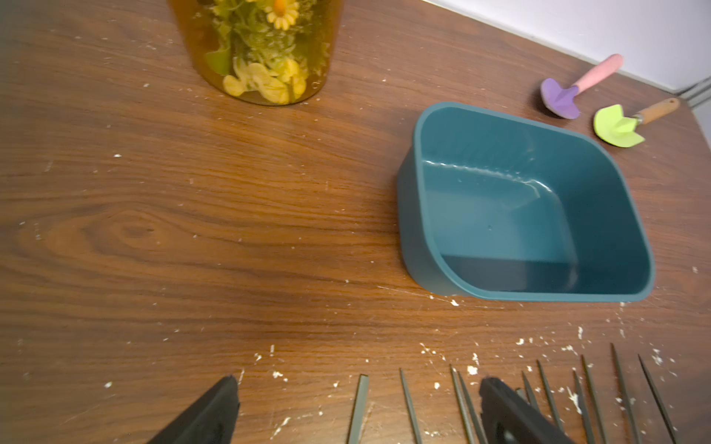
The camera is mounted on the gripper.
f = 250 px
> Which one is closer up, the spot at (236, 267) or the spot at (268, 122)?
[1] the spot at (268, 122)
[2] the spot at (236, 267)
[2] the spot at (236, 267)
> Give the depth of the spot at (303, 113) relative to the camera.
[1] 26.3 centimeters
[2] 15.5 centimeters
[1] 26.3 centimeters
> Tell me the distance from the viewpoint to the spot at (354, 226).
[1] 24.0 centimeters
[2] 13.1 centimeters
[1] 24.0 centimeters
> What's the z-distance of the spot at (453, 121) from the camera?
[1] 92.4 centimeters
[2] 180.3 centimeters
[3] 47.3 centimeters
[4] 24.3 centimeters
[4] 24.3 centimeters
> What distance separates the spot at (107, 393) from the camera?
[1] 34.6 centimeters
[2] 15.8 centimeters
[2] 15.8 centimeters
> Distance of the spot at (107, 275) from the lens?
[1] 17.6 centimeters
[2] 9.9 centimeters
[1] 17.6 centimeters
